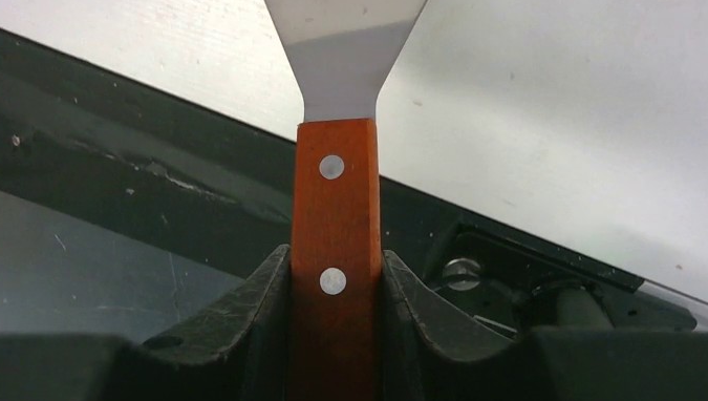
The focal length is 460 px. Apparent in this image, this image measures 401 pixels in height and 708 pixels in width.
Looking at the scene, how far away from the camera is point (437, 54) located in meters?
0.272

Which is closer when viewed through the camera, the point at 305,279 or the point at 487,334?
the point at 487,334

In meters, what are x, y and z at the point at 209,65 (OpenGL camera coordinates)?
(-0.093, 0.087, -0.289)

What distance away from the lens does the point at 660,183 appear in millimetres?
299

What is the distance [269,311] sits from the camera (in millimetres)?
89

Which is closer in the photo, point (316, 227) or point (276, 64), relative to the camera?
point (316, 227)

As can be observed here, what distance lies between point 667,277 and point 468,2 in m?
0.249

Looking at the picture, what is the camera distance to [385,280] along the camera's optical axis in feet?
0.366

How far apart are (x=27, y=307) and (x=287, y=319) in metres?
0.441

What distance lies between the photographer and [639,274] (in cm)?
33.7

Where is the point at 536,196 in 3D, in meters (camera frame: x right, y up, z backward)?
(0.125, 0.003, -0.314)

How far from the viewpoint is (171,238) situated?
363mm

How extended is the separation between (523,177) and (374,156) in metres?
0.206

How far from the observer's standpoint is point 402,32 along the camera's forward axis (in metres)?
0.148

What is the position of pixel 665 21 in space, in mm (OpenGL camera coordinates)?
(171, 98, -250)

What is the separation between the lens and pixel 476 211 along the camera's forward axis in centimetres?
32.5

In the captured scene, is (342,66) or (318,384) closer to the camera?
(318,384)

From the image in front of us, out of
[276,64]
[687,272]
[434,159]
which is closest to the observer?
[276,64]

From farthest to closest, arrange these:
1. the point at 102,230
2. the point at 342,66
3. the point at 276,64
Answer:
the point at 102,230, the point at 276,64, the point at 342,66

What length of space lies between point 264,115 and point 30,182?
0.670ft

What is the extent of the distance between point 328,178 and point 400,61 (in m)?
0.172

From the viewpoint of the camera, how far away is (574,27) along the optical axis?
25.6cm

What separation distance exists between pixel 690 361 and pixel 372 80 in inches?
4.83
